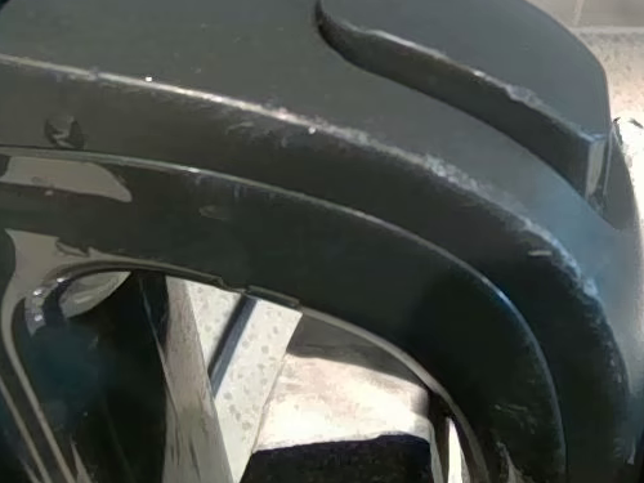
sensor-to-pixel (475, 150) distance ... 0.07 meters.
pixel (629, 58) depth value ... 0.42 meters.
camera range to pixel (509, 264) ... 0.07 meters.
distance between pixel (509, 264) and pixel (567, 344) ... 0.01 meters.
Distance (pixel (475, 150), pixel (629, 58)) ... 0.40 meters.
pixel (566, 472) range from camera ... 0.08 meters.
